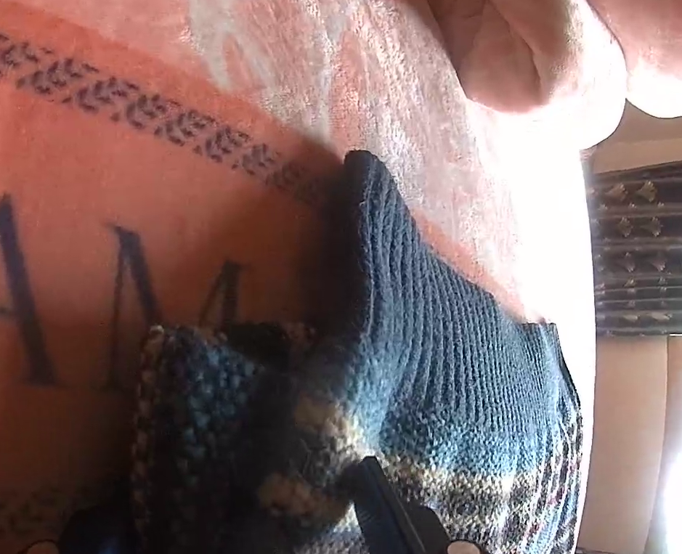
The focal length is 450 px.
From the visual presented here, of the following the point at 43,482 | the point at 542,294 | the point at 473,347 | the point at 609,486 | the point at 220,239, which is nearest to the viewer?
the point at 43,482

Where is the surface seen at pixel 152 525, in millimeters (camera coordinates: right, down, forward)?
(-41, 54, 80)

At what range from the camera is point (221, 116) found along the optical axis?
0.13 meters

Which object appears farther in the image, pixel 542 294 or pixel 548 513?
pixel 542 294

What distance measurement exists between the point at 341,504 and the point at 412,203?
0.16m

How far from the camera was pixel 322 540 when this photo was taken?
0.10 meters

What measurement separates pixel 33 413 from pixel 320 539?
7.6 centimetres

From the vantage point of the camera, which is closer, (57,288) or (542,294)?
(57,288)

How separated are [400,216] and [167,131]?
0.325 feet

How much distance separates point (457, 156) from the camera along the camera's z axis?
29.0 cm

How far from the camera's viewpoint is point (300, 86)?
0.542ft

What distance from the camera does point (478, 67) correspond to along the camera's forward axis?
1.041 feet

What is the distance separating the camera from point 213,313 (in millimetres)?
120

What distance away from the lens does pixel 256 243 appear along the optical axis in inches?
5.34

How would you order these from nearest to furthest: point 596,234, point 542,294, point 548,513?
point 548,513 → point 542,294 → point 596,234

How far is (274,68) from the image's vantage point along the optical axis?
15.5 cm

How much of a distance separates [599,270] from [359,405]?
2843 millimetres

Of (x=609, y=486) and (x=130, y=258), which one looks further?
(x=609, y=486)

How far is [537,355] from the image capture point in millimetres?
330

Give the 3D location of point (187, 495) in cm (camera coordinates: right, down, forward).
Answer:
(-3.2, 4.7, 8.3)

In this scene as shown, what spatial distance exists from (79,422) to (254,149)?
98mm

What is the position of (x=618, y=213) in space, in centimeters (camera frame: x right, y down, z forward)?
(177.7, -48.2, 242.6)

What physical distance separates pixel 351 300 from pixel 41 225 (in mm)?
88
